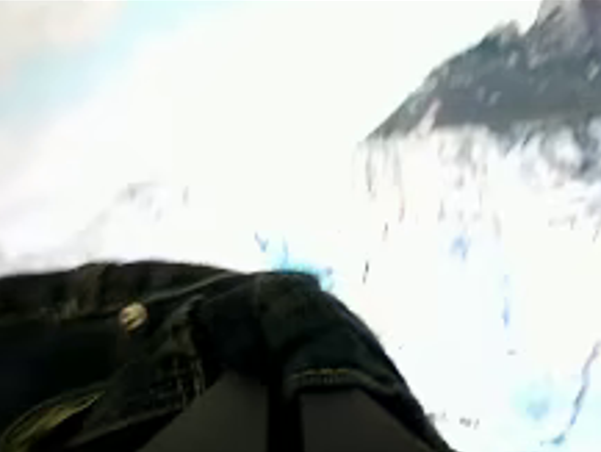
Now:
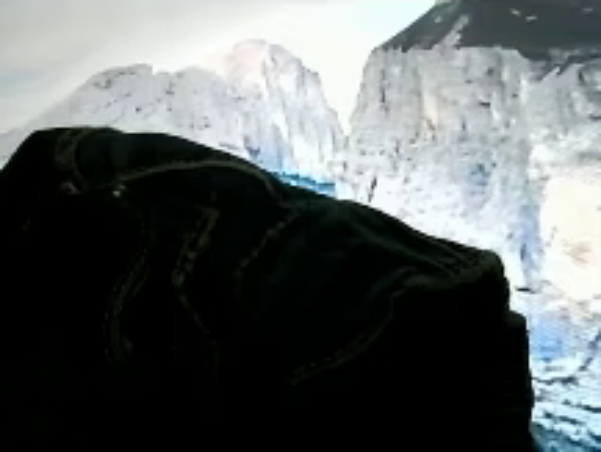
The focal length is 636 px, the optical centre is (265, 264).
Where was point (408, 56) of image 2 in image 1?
[389, 144]
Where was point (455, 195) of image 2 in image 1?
[446, 262]
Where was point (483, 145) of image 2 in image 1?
[465, 214]
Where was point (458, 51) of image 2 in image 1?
[433, 133]
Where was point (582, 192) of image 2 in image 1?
[561, 247]
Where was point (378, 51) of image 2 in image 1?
[362, 142]
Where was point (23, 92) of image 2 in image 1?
[56, 213]
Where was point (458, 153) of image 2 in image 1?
[444, 224]
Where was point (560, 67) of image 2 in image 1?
[525, 138]
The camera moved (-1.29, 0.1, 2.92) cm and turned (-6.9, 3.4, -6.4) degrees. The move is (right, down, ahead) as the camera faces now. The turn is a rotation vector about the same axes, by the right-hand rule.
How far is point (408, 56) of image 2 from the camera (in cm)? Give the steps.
Match in image 1: (389, 144)
Lens distortion: small
Without the rotation = (389, 144) rotated by (6.9, -3.4, 6.4) degrees = (370, 77)
Disparity in x = 370 - 408 = -38 px
Pixels from centre = 370 - 265 = 105 px
Depth = (focal length × move right - pixels from centre × move ahead) / disparity = (636 × (-1.29) - 105 × 2.92) / (-38) = (-820.44 - 306.6) / (-38) = -1127.04 / (-38) = 29.7 cm
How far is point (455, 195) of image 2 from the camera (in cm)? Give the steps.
Match in image 1: (446, 262)
Lens distortion: small
Without the rotation = (446, 262) rotated by (6.9, -3.4, 6.4) degrees = (410, 204)
Disparity in x = 410 - 455 = -45 px
Pixels from centre = 410 - 265 = 145 px
Depth = (focal length × move right - pixels from centre × move ahead) / disparity = (636 × (-1.29) - 145 × 2.92) / (-45) = (-820.44 - 423.4) / (-45) = -1243.84 / (-45) = 27.6 cm
